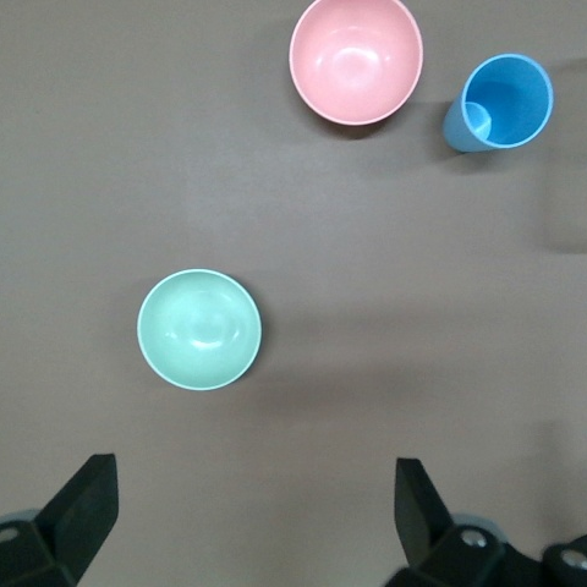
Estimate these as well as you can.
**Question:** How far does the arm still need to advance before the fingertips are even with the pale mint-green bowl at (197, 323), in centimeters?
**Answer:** 40.0 centimeters

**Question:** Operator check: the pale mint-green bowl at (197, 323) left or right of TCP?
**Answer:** Left

